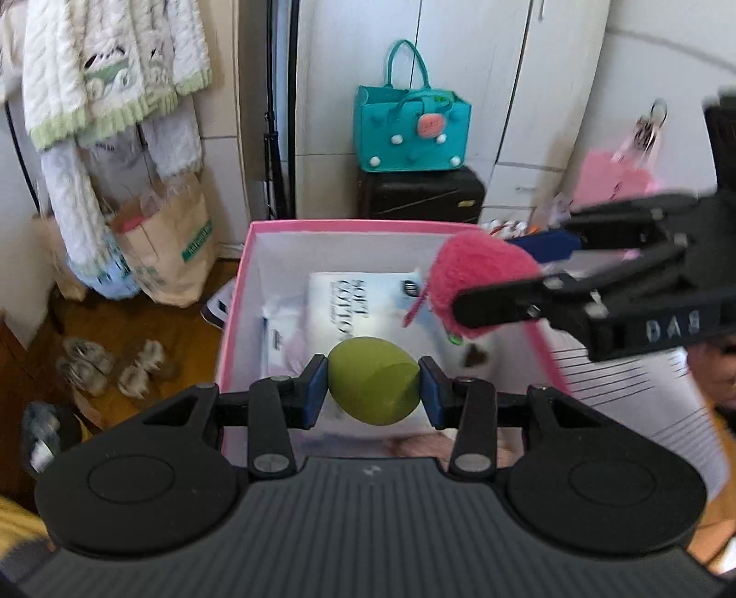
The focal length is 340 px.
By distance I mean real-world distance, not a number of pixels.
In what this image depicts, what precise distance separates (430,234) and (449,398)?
0.208 m

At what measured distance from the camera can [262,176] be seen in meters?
1.223

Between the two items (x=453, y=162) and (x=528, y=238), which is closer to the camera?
(x=528, y=238)

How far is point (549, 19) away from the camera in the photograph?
726mm

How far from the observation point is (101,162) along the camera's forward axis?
878 mm

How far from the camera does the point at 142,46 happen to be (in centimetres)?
50.5

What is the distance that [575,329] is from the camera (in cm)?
10.0

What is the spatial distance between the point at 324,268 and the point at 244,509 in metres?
0.269

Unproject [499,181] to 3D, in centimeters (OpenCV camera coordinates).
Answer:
(47.0, -37.4, 115.4)

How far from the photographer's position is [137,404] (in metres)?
0.819

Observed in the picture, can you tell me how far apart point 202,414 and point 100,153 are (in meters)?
1.256

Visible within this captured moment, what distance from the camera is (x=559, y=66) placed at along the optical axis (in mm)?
850

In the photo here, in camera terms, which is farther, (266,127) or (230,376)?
(266,127)

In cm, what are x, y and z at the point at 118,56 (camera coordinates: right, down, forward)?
(-50.9, -45.9, 43.1)

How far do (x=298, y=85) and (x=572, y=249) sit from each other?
2.948 ft

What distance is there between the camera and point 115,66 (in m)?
0.437

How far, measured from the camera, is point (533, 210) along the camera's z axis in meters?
1.270

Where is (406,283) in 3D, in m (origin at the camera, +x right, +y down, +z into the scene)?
(0.030, 0.000, 0.282)

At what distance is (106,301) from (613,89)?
207.8cm

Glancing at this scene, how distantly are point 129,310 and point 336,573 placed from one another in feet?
4.607

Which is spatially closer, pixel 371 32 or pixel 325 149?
pixel 371 32

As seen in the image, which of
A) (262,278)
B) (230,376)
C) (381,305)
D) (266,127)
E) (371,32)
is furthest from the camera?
(266,127)

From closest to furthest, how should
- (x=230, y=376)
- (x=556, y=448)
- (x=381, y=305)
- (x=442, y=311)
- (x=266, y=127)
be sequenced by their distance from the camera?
(x=556, y=448) → (x=442, y=311) → (x=230, y=376) → (x=381, y=305) → (x=266, y=127)
